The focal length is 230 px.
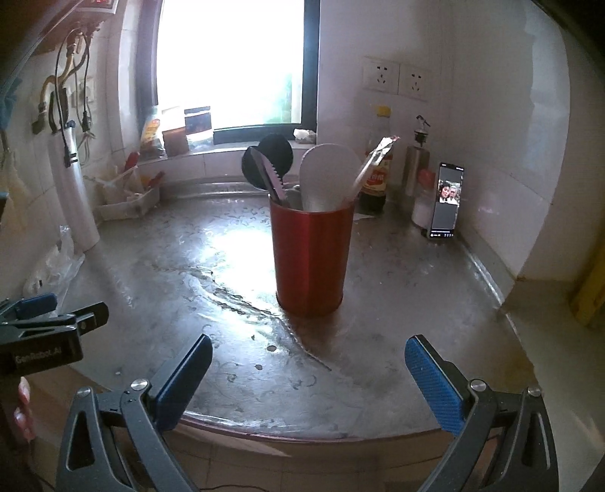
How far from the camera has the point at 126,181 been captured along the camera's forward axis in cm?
49.4

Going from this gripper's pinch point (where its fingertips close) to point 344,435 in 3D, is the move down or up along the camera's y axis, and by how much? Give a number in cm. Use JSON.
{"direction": "down", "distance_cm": 12.3}

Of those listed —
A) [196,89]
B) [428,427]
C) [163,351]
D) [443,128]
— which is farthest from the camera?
[196,89]

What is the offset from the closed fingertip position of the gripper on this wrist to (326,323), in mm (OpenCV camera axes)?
(25, 37, 155)

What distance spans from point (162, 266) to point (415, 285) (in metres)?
0.430

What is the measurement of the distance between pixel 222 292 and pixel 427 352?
11.32 inches

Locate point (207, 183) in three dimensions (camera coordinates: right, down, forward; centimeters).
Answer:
(-27.5, -22.7, 59.1)

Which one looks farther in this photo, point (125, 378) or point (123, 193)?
point (123, 193)

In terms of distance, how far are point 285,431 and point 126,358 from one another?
0.703 ft

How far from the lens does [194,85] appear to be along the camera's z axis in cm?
53.9

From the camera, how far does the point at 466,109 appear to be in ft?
1.152

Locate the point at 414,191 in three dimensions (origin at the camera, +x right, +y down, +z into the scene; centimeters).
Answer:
(26.7, -17.9, 51.3)

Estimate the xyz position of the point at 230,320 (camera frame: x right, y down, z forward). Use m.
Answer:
(-0.096, 0.071, 0.282)

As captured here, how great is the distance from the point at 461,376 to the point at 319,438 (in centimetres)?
16.2

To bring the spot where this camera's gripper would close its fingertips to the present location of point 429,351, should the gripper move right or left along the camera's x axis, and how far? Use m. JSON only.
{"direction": "right", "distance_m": 0.055}

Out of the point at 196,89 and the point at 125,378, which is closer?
the point at 125,378

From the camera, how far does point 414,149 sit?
461mm

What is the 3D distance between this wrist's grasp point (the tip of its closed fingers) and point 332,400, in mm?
127

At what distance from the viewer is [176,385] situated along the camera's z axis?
0.072 m

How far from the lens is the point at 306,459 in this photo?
15.9 centimetres

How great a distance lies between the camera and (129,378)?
195 mm

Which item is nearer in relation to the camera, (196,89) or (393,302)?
(393,302)

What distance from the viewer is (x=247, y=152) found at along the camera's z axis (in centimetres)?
20.7

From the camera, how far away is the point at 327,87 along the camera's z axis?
0.434 metres

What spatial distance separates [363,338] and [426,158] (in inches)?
17.78

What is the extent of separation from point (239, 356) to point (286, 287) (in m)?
0.097

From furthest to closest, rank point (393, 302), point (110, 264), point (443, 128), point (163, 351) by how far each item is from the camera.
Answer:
point (443, 128), point (110, 264), point (393, 302), point (163, 351)
